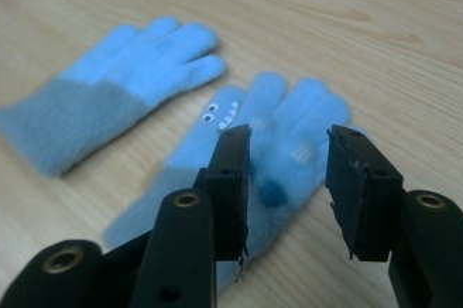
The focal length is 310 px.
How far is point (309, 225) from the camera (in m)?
0.145
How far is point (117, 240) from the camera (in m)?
0.134
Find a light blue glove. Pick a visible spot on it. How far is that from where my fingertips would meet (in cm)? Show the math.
Where the fingertips would meet: at (283, 156), depth ≈ 11.2 cm
Light blue glove: at (146, 64), depth ≈ 18.7 cm
Forward = object depth - fingertip depth = 18.7 - 11.2 = 7.5 cm
Right of the fingertips ≈ -7.8 cm
Down from the fingertips ≈ -5.2 cm
Total distance = √(forward² + right² + down²) = √(7.5² + (-7.8)² + (-5.2)²) = 12.0 cm
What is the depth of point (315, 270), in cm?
13.6
